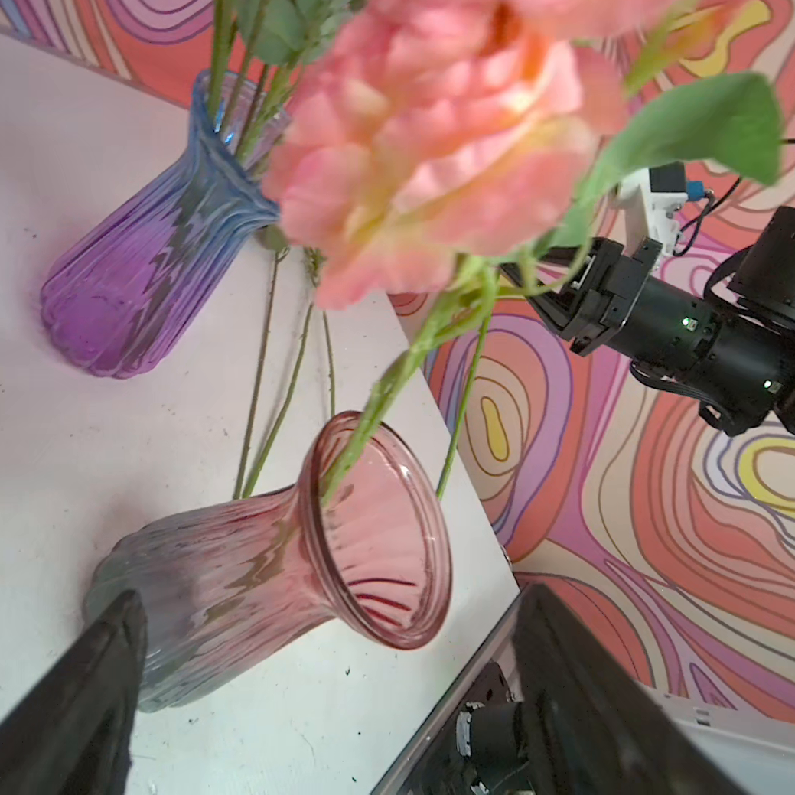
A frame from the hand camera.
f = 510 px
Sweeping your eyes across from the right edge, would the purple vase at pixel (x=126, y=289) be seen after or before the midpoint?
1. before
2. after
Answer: 2.
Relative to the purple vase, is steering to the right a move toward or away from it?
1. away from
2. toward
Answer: 1.
